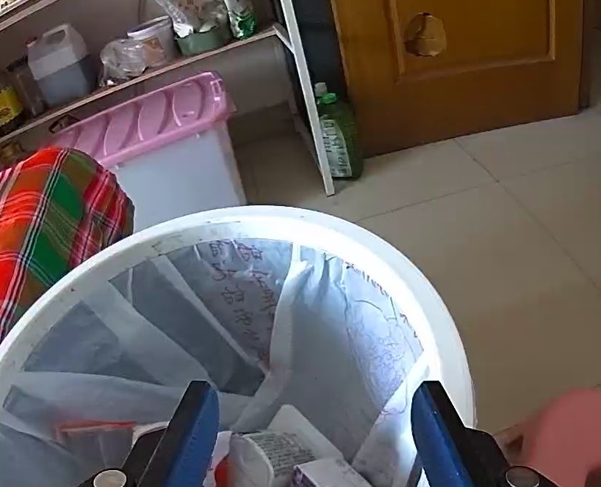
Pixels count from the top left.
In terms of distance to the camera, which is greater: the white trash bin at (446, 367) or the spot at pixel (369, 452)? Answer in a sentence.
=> The spot at pixel (369, 452) is further.
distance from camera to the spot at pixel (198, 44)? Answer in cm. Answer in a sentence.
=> The spot at pixel (198, 44) sits about 107.8 centimeters away.
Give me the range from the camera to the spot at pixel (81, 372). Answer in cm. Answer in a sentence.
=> That's 24.2 centimeters.
